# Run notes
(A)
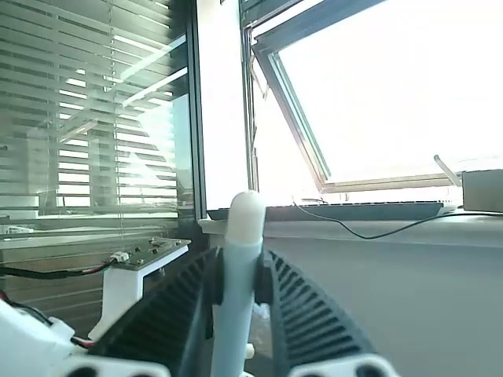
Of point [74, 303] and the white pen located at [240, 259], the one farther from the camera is point [74, 303].
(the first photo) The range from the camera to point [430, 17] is 728 mm.
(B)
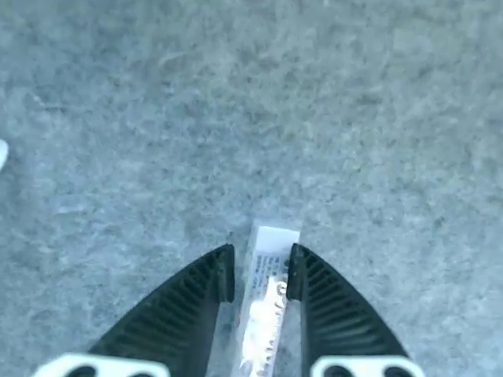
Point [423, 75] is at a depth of 129 mm.
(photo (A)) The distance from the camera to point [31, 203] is 617 mm.
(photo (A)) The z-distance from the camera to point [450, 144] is 775 mm.
